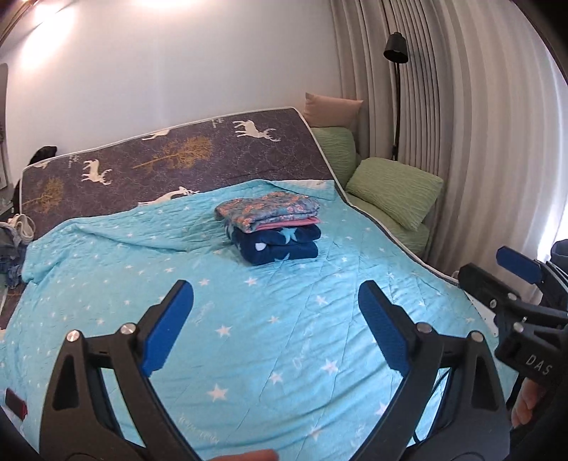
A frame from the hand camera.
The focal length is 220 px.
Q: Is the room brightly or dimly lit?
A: The room is brightly lit.
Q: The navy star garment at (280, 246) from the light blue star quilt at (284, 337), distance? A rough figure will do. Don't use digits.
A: Two hundred thirty-eight millimetres.
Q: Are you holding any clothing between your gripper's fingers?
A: No, there is no clothing held between the fingers.
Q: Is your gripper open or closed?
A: It is open.
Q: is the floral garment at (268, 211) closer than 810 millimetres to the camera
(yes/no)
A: Yes.
